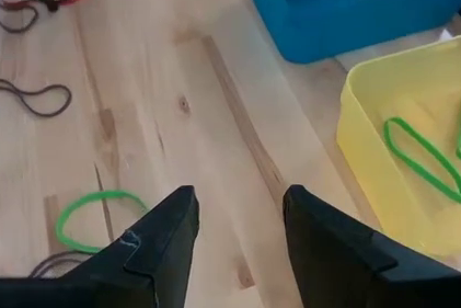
How far must the jaws travel forward to reach the level of the blue bin at (350, 18) in inches? Don't use digits. Eight inches
so is the blue bin at (350, 18) left of the tool tip or what No
